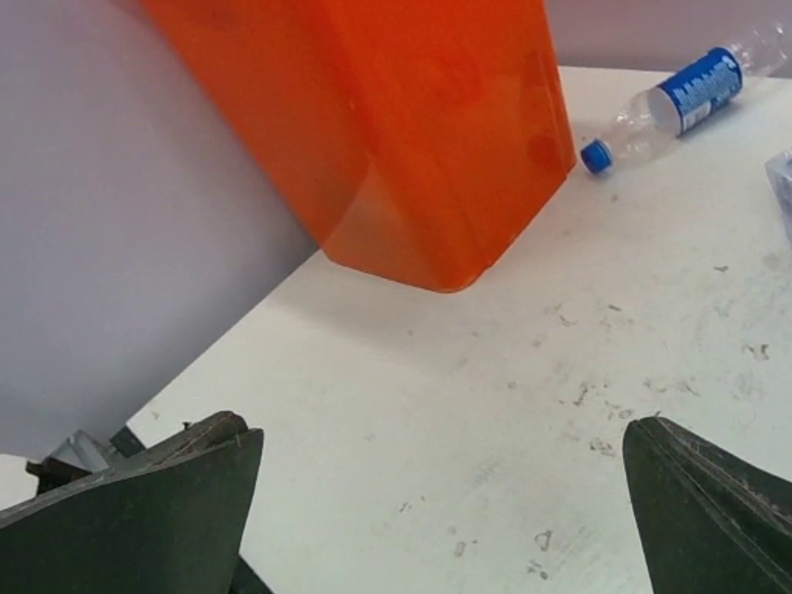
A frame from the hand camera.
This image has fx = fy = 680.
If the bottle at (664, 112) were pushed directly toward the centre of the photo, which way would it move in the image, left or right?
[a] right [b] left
[b]
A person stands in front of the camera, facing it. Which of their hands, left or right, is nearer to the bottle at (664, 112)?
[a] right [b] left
[b]
